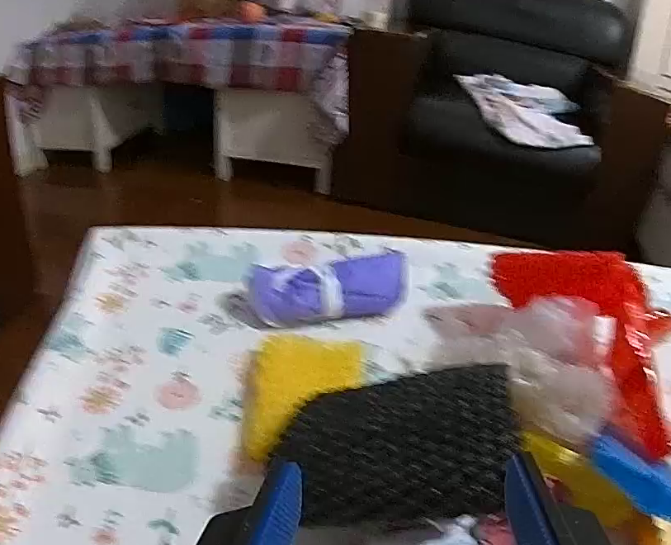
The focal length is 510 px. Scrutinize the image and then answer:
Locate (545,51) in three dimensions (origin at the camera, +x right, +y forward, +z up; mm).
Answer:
(701, 1562, 800)

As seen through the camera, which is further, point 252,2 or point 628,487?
point 252,2

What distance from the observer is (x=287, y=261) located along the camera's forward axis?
358 mm

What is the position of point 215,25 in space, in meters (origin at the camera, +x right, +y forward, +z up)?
(-0.388, 1.414, 0.767)

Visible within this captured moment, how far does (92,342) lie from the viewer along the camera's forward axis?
28.2 cm

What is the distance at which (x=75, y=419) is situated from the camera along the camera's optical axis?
234 mm

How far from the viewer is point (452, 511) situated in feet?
0.50

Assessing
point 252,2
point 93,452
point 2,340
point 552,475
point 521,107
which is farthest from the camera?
point 252,2

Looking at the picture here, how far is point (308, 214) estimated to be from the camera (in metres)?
1.51

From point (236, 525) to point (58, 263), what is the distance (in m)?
1.38

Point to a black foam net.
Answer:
(400, 443)

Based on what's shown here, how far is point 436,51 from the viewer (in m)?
1.60

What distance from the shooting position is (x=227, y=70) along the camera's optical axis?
1.44 metres

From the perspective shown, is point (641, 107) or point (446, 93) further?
point (446, 93)

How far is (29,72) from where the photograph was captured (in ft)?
5.09

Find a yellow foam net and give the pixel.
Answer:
(301, 378)

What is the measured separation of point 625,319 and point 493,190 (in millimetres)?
1207

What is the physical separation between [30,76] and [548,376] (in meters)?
2.01

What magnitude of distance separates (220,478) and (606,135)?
133.4 centimetres
